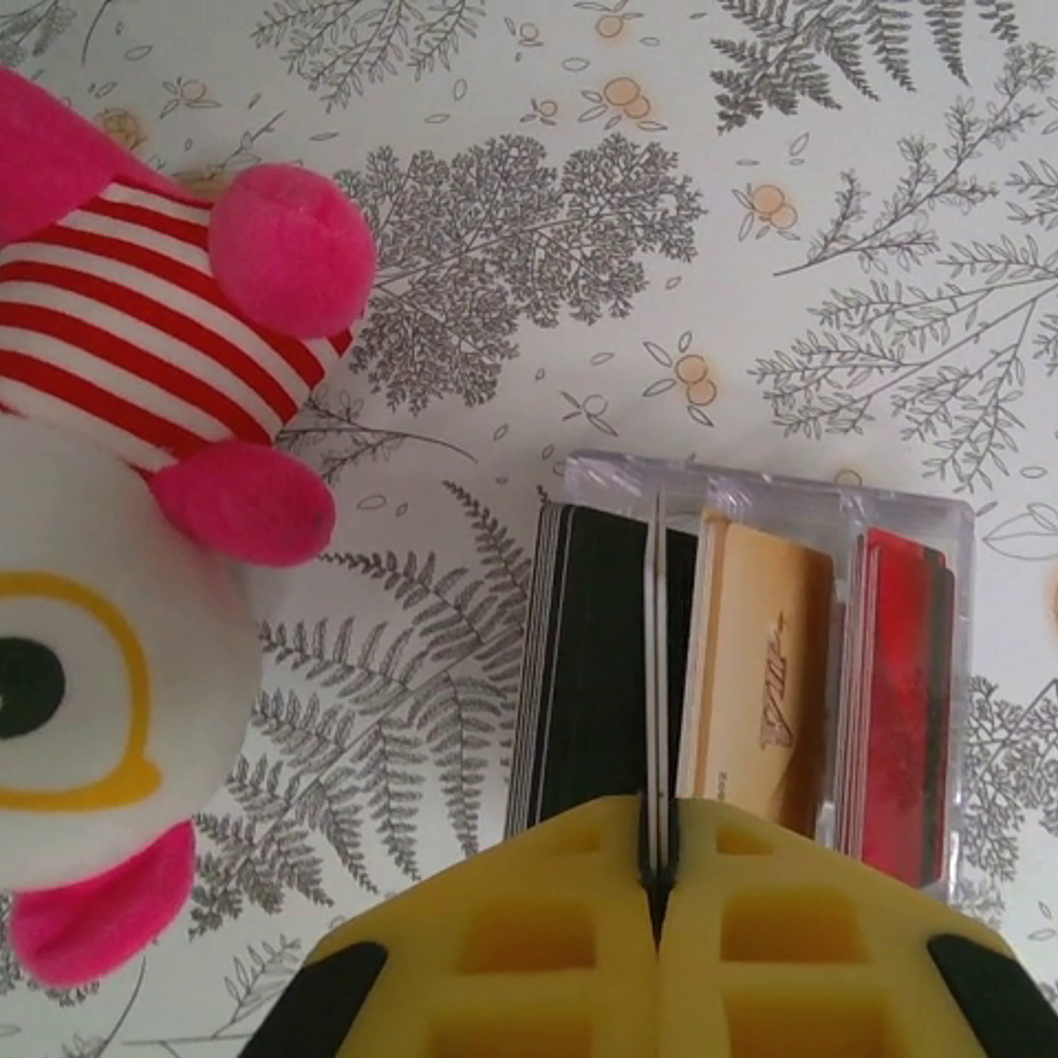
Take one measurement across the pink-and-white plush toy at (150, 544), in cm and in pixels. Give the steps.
Real size ~ 19.1 cm
Edge pixels: (150, 170), (150, 940)
Size in pixels = 940 - 170 = 770 px
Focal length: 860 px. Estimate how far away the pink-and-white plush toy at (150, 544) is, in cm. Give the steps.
Distance = focal length * real size / size in pixels = 860 * 19.1 / 770 = 21.3 cm
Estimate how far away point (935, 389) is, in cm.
26.4
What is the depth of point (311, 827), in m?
0.24
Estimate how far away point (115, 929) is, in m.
0.19
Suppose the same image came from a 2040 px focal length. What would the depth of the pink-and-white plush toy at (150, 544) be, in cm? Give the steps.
Distance = focal length * real size / size in pixels = 2040 * 19.1 / 770 = 50.6 cm
